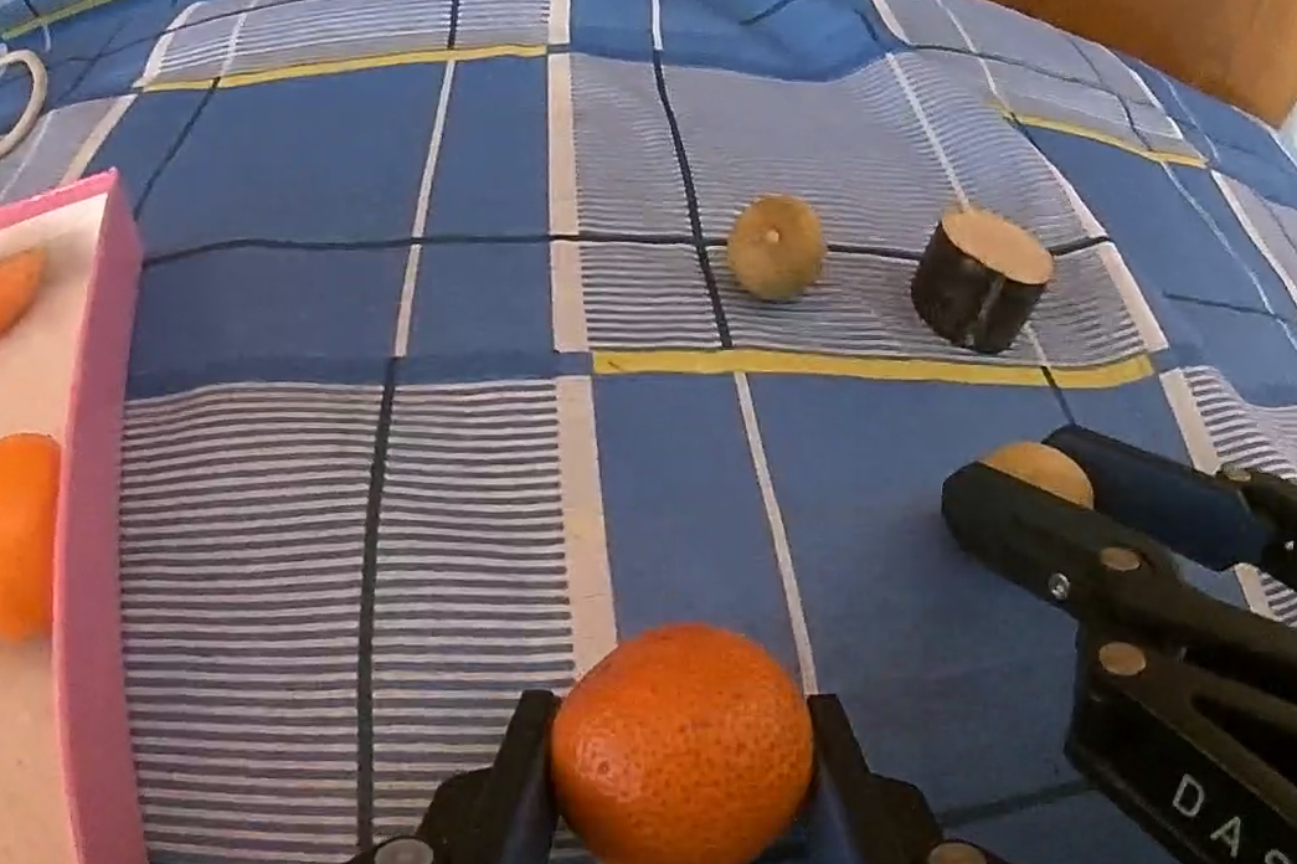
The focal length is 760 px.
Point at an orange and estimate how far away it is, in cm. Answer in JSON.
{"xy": [685, 738], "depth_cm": 9.3}
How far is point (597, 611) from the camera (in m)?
0.138
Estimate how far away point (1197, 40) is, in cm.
39.5
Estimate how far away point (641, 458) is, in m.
0.159
